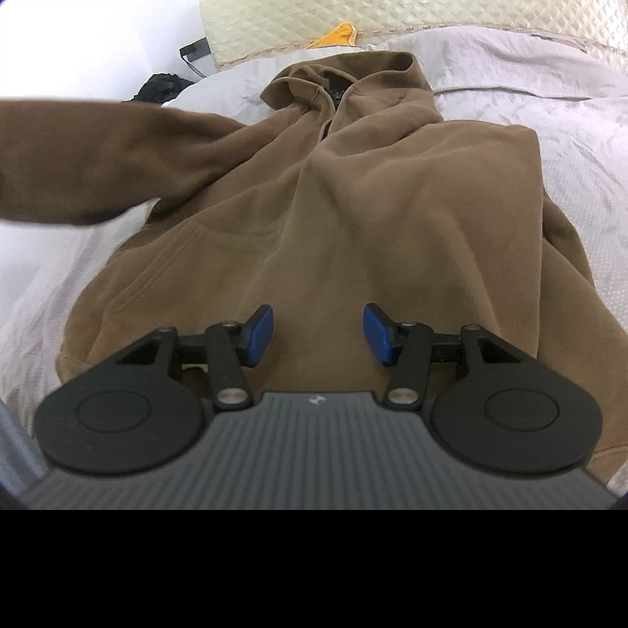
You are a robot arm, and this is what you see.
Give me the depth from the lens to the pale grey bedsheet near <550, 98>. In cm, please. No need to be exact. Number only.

46

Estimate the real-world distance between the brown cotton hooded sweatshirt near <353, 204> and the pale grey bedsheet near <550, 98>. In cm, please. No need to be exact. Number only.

68

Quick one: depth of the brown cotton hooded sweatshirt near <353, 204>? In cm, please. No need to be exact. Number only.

17

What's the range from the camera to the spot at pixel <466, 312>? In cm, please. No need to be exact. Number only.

11

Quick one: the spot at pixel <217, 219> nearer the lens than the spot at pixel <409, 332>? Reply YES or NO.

NO

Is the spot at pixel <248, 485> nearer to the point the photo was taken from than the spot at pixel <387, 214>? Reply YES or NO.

YES

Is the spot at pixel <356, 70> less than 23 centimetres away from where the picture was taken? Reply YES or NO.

NO

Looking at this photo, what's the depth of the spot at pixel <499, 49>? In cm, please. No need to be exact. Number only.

47

